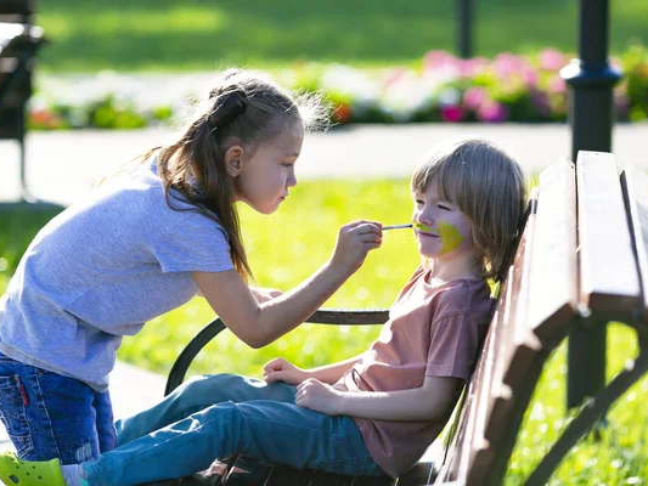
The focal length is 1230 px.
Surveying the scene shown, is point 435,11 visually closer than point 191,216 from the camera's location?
No

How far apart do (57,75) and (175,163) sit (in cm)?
1284

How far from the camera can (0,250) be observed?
21.8 feet

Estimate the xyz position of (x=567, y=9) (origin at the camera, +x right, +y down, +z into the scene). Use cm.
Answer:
(484, -466, 2460)

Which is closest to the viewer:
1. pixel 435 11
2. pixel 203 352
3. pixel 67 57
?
pixel 203 352

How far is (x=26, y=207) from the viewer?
7696 mm

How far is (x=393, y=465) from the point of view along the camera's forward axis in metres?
2.69

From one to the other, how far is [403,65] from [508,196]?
14381 millimetres

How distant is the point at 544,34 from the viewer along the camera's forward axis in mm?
21369

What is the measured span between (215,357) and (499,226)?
2876mm

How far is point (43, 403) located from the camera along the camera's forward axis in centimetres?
276

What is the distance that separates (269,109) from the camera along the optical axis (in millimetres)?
2684

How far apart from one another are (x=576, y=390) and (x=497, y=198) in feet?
5.91

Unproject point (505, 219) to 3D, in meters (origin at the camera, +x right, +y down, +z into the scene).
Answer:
(0.39, -0.05, 2.63)

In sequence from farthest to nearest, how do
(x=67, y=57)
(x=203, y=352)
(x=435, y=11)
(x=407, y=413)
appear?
(x=435, y=11) > (x=67, y=57) > (x=203, y=352) > (x=407, y=413)

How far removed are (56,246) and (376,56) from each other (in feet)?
52.4

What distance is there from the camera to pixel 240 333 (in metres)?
2.65

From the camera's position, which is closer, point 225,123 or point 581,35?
point 225,123

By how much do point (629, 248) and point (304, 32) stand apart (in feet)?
64.7

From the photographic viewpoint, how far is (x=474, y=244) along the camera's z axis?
2662 mm

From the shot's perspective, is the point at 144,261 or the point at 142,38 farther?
the point at 142,38

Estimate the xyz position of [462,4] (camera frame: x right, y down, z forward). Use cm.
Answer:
(143, -247, 1277)

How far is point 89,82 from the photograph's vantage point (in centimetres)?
1287
